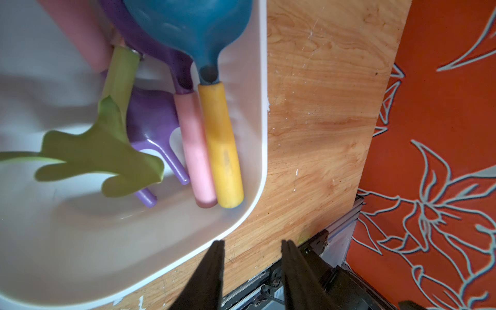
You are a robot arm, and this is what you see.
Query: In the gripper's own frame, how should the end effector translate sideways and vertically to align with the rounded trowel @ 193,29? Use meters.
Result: Left: 0.032 m / up: 0.100 m.
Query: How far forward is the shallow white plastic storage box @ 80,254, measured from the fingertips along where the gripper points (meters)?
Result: 0.016 m.
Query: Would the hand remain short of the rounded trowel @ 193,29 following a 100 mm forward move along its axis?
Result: No.
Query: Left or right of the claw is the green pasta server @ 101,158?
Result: Left.
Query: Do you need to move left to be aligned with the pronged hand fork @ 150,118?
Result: Yes.
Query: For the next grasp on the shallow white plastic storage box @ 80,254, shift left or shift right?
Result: Left.
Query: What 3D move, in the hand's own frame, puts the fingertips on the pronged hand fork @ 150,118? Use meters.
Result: Left: 0.071 m / up: 0.051 m / forward: 0.057 m.
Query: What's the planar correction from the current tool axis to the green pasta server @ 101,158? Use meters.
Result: Left: 0.084 m / up: 0.040 m.
